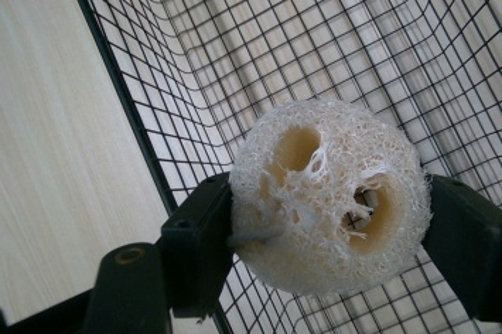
> What gripper opening do I need for the pale loofah sponge?
I'd estimate 5.6 cm.
> So how far away from us is the pale loofah sponge in this picture?
That's 8.5 cm.
